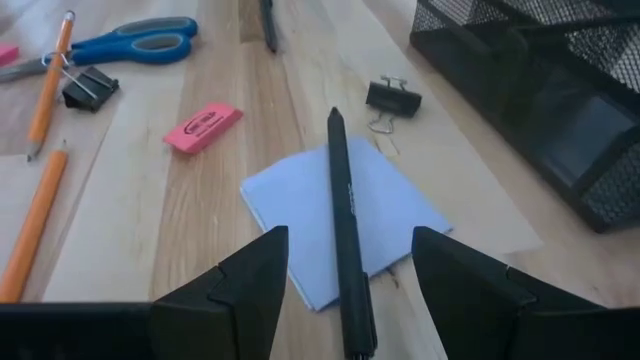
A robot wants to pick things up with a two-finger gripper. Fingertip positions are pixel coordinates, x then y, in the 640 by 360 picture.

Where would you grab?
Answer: [[346, 95], [441, 114]]

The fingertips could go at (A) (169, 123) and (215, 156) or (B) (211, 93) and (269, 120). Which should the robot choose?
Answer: A

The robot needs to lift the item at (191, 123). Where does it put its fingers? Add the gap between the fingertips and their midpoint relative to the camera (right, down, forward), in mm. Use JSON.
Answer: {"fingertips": [[179, 118], [231, 140]], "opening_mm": 44, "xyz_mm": [-72, -32, 203]}

